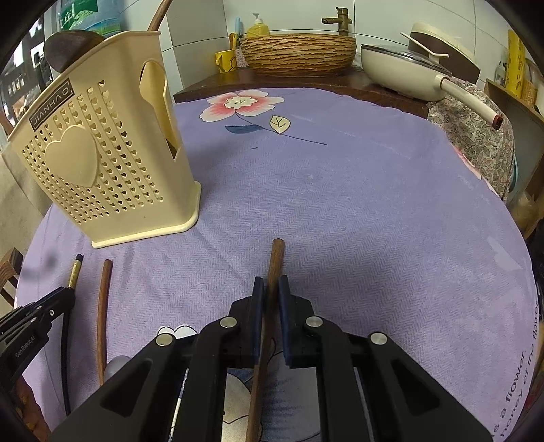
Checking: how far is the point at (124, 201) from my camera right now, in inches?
Approximately 5.1 in.
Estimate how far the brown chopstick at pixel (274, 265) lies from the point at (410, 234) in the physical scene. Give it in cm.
The distance is about 10.6 cm.
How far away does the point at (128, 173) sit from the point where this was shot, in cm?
I'd say 11.2 cm.
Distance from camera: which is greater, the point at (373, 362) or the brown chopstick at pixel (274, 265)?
That would be the brown chopstick at pixel (274, 265).
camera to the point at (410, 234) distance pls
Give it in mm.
Around 135 mm.
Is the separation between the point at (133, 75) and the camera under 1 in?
No
